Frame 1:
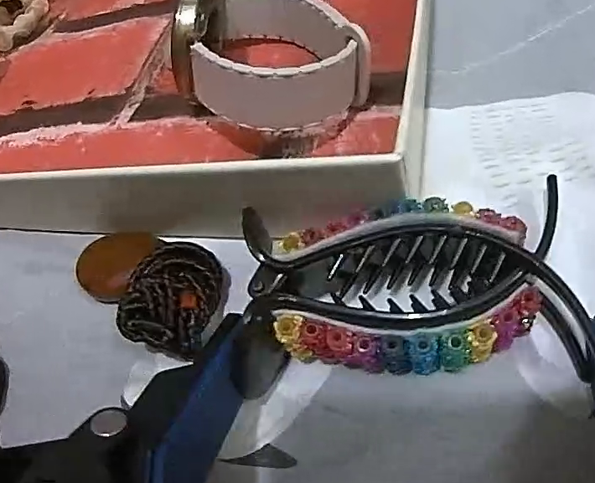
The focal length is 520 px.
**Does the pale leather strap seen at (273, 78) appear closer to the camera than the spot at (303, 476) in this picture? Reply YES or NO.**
NO

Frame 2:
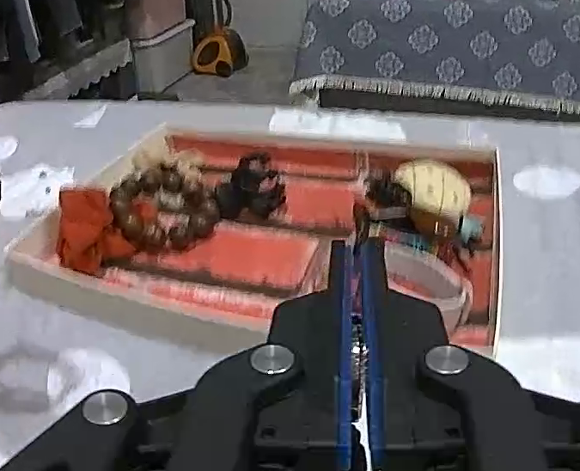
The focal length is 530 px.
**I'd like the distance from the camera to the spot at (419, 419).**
74 mm

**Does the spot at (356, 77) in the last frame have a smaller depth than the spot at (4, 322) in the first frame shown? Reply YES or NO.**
NO

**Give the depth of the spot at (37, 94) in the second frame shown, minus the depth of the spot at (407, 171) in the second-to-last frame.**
1836 mm

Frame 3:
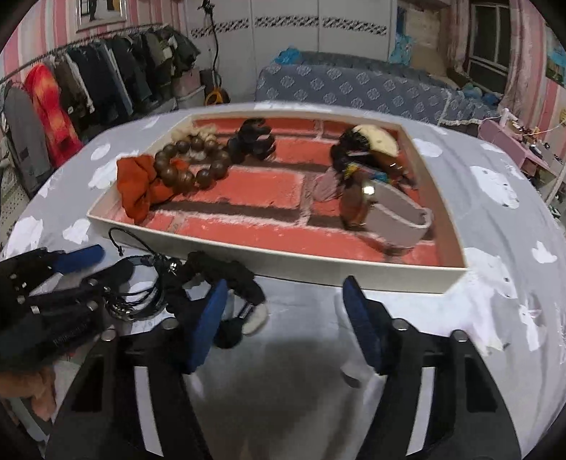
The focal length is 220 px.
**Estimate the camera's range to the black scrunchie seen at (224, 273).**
134 mm

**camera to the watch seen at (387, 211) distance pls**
140 mm

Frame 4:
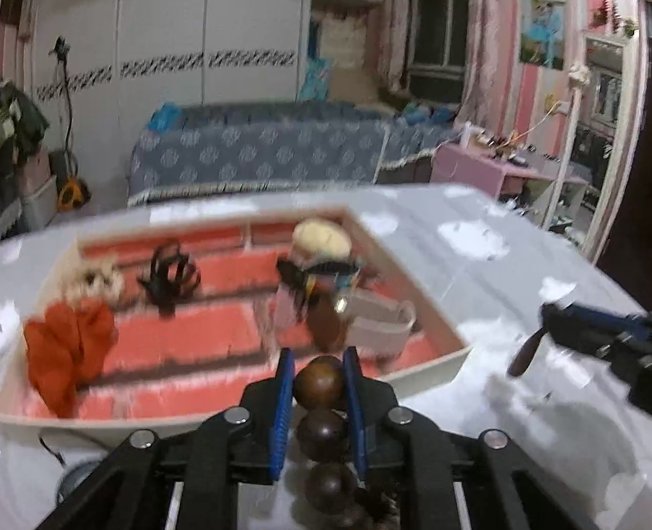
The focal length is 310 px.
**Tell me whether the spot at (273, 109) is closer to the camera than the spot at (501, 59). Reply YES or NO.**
NO

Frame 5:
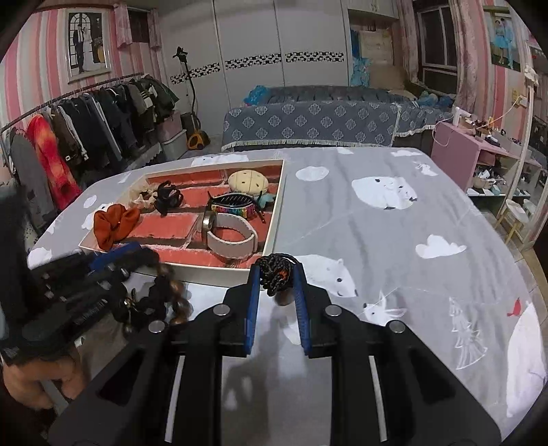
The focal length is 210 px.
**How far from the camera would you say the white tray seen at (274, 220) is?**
248 mm

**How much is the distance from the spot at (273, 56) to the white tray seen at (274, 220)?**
3329 mm

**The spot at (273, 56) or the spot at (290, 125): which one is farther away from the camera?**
The spot at (273, 56)

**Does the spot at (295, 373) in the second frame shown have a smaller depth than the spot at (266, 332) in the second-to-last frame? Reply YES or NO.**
YES

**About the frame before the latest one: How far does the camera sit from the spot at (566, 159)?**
1574 mm

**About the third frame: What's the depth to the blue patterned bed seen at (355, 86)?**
1084 mm

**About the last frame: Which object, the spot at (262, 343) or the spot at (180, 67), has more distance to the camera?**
The spot at (180, 67)

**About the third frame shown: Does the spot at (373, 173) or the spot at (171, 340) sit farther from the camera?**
The spot at (373, 173)

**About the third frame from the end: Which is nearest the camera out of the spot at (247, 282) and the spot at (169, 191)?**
The spot at (247, 282)

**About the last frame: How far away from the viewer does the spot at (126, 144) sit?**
1514 mm

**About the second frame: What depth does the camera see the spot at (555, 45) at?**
1316 mm

